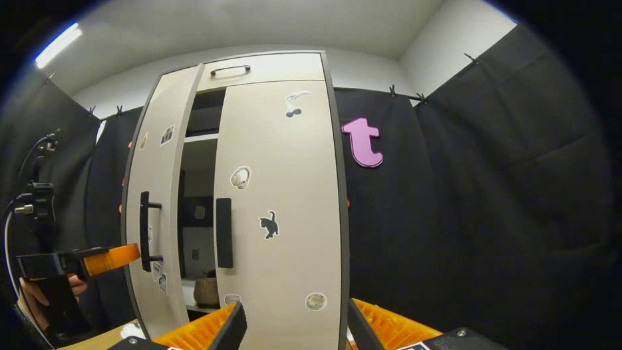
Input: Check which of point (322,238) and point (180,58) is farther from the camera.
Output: point (180,58)
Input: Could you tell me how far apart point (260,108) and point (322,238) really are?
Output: 35.4cm
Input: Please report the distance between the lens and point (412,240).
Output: 85.3cm
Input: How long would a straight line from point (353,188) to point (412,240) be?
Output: 39.1cm
